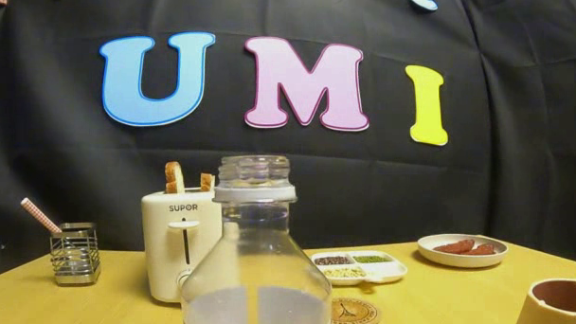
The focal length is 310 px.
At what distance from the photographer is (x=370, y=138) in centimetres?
88.0

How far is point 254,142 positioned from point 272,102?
0.429ft

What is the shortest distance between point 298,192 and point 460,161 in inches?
25.59

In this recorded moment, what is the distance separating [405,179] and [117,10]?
1.03 metres

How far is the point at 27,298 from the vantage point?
0.28 m

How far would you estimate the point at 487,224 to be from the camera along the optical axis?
3.461 ft

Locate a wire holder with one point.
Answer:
[75, 254]

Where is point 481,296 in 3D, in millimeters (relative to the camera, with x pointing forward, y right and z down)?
(363, 302, 215)

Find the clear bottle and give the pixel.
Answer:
(256, 320)

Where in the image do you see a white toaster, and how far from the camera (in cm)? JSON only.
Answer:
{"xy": [173, 244], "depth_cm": 34.2}

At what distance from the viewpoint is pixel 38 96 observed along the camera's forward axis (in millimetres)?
600

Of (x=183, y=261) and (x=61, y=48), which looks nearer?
(x=183, y=261)

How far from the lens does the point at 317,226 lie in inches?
31.43

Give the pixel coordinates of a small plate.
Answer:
[462, 249]

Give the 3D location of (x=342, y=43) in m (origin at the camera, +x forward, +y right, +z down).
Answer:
(0.893, 0.171, -0.428)

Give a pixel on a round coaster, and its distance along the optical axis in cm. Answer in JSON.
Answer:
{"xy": [354, 314], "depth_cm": 32.6}

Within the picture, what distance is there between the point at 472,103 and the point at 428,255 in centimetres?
84.9

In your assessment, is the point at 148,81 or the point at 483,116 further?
the point at 483,116

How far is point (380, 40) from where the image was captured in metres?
0.95

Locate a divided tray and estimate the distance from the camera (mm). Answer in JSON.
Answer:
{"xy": [362, 265], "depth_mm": 497}

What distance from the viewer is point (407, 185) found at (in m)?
0.91

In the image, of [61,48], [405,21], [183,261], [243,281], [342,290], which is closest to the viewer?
[243,281]

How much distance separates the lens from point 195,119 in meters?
0.73
